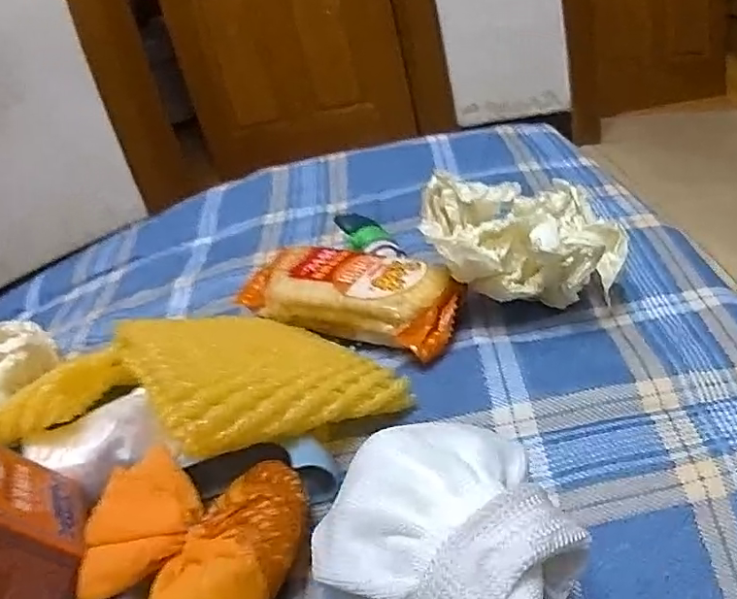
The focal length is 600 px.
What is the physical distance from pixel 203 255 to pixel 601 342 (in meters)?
0.234

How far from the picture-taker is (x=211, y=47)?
1.953 meters

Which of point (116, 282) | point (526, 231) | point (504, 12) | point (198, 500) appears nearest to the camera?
point (198, 500)

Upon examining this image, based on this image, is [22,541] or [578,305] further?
[578,305]

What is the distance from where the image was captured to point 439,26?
5.264ft

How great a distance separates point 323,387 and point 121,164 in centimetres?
180.0

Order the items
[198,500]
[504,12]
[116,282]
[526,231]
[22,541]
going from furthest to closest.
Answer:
[504,12] → [116,282] → [526,231] → [198,500] → [22,541]

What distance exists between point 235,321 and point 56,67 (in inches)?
69.26

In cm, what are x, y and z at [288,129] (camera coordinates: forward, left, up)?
(207.7, 29.2, 61.3)

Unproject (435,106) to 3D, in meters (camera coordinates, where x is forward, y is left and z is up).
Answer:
(1.756, -0.180, 0.594)

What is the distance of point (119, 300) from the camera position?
33.7cm

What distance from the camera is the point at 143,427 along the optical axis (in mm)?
188

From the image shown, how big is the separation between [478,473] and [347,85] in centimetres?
197.9

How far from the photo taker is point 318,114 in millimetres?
2021

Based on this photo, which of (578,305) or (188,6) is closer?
(578,305)

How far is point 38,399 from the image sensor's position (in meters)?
0.199

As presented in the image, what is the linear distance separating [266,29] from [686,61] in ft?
5.029

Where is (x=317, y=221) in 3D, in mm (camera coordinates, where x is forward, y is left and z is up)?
(342, 30, 45)

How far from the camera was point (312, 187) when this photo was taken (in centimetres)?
37.9

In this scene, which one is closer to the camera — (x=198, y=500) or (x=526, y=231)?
(x=198, y=500)

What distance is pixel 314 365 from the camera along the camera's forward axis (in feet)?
0.644

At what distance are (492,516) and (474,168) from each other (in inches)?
10.97

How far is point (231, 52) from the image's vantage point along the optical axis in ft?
6.415
